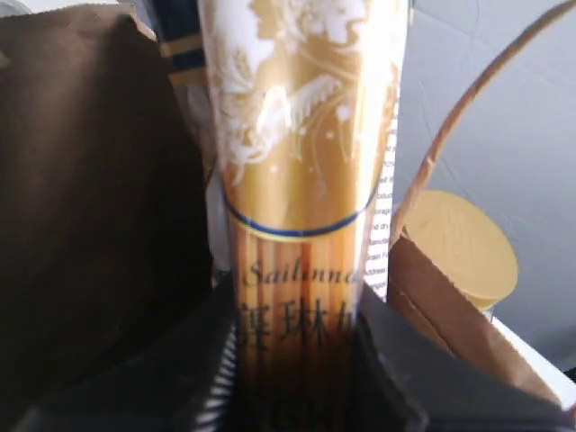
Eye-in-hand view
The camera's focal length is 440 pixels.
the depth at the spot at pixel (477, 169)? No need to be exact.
As far as I can tell, the spot at pixel (477, 169) is 0.73 metres from the camera.
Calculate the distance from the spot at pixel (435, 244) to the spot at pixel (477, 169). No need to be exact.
The spot at pixel (435, 244) and the spot at pixel (477, 169) are 0.44 metres apart.
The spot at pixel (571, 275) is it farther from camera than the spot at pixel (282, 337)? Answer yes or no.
Yes
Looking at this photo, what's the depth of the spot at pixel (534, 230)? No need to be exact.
The depth of the spot at pixel (534, 230) is 0.73 metres.
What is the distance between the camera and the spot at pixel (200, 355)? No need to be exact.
The depth of the spot at pixel (200, 355) is 0.07 metres.
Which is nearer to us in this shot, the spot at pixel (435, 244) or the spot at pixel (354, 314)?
Depth-wise, of the spot at pixel (435, 244) and the spot at pixel (354, 314), the nearer is the spot at pixel (354, 314).
